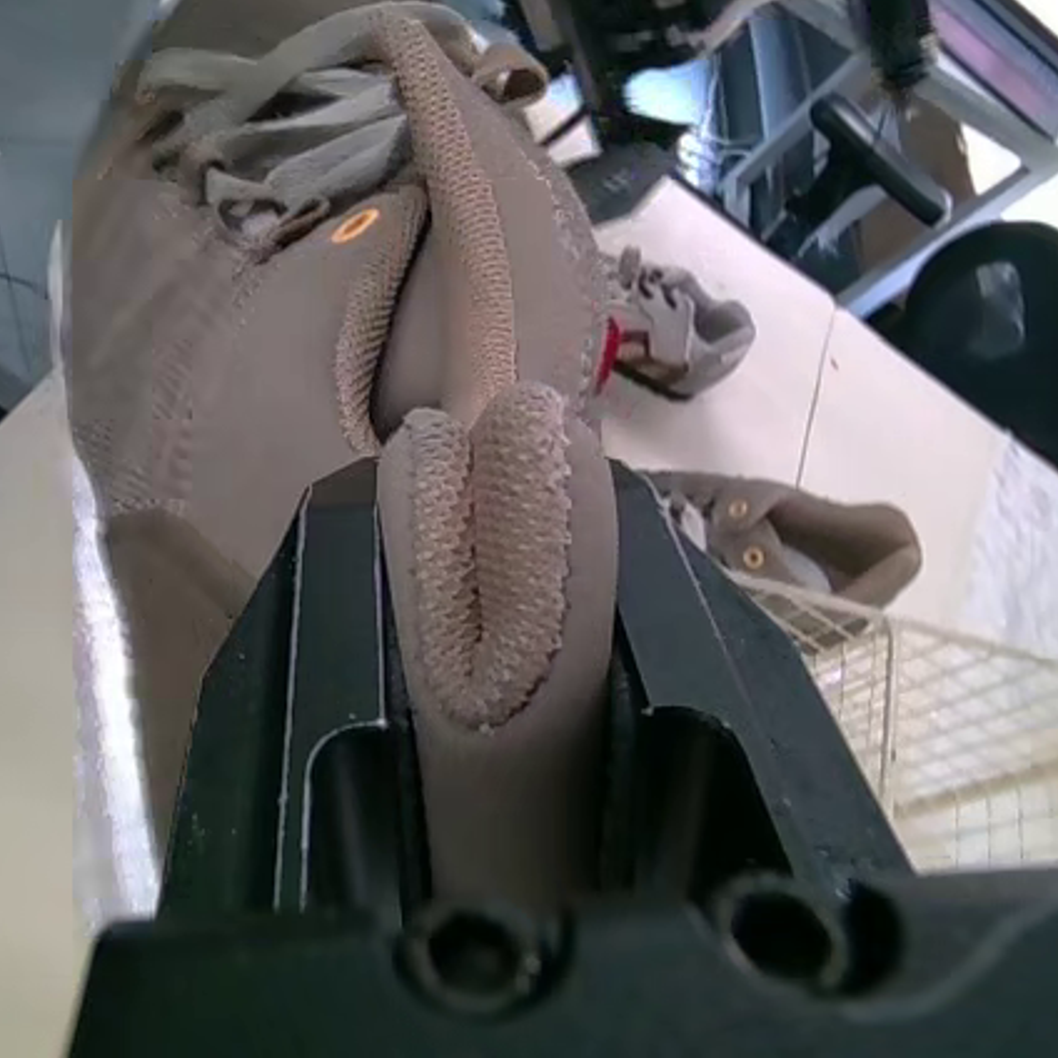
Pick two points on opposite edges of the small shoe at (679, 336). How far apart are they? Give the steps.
Real span ≈ 7.6 cm
Opposite edges: (622, 305), (734, 366)
Span in the image = √((734 - 622)² + (366 - 305)²) = 128 px
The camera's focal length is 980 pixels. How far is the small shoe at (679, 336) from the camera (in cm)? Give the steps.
Distance from the camera = focal length · real span / span in the image = 980 · 7.6 / 128 = 58.2 cm
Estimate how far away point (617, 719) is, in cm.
6.2
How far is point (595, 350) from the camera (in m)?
0.110
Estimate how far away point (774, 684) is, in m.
0.061
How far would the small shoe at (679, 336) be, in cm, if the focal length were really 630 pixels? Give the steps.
Distance from the camera = focal length · real span / span in the image = 630 · 7.6 / 128 = 37.4 cm
